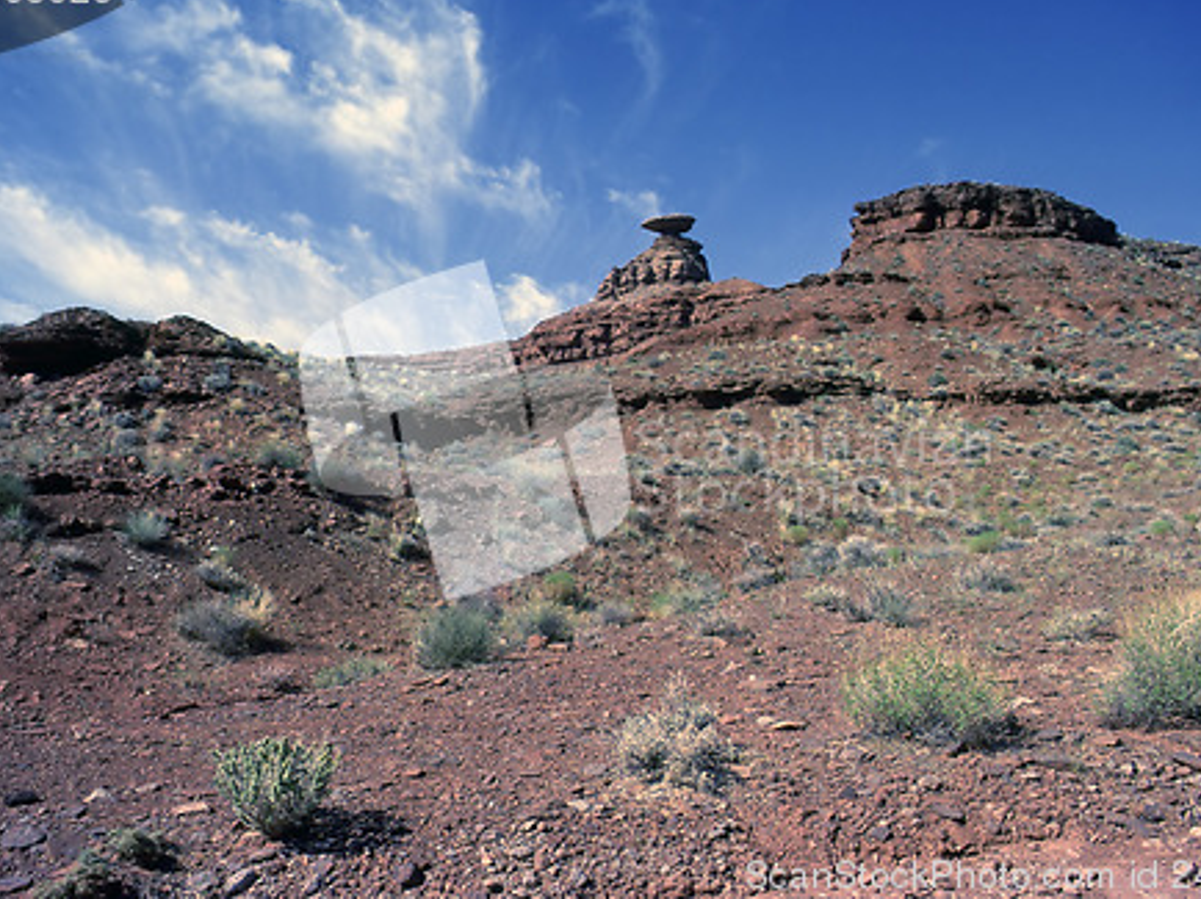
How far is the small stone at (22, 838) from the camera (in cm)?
421.5
